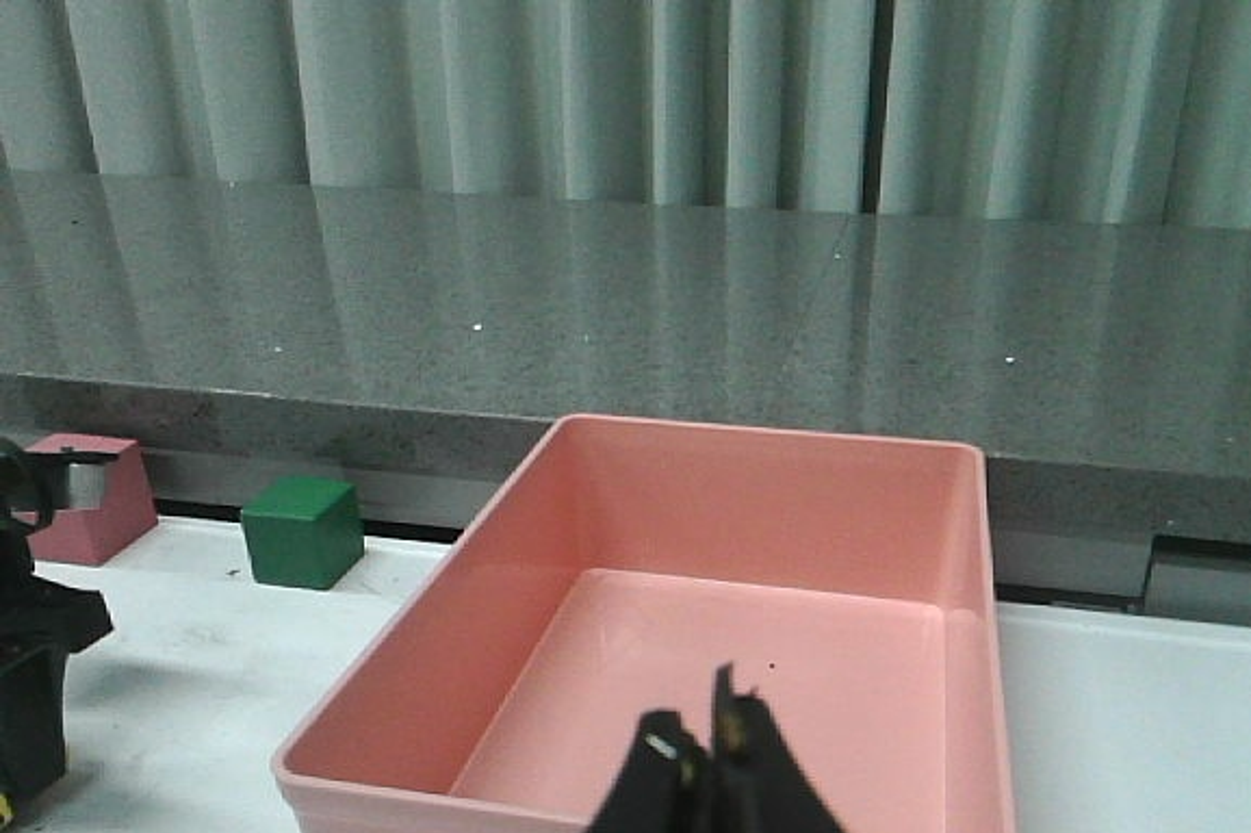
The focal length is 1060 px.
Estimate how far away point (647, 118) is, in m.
1.20
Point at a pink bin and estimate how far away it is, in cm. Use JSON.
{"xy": [647, 554], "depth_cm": 63.7}
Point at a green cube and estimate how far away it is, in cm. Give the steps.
Position in the image: (300, 526)
Endpoints: (302, 478), (302, 586)
Size in the image = 586 - 478 = 108 px
True size ≈ 6.7 cm
Distance from the camera = focal length × true size / size in the image = 1060 × 6.7 / 108 = 65.8 cm
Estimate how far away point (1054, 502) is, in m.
0.59
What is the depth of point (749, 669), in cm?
56.0
